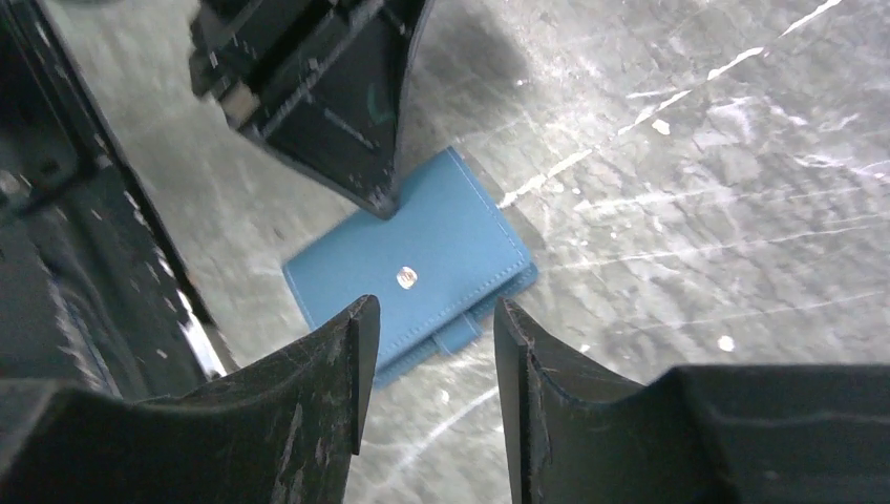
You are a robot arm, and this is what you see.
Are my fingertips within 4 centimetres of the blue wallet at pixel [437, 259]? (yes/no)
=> No
